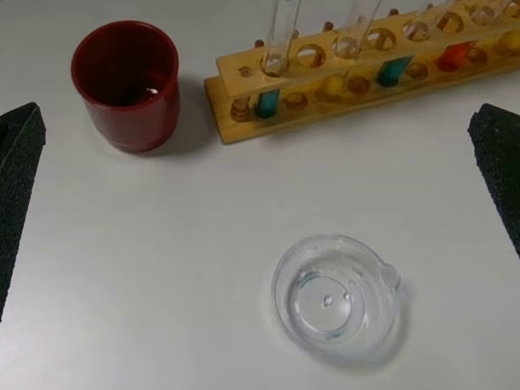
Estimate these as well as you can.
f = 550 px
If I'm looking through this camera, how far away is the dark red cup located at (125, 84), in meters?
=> The z-distance from the camera to the dark red cup located at (125, 84) is 0.496 meters.
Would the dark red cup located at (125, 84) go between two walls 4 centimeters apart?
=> nope
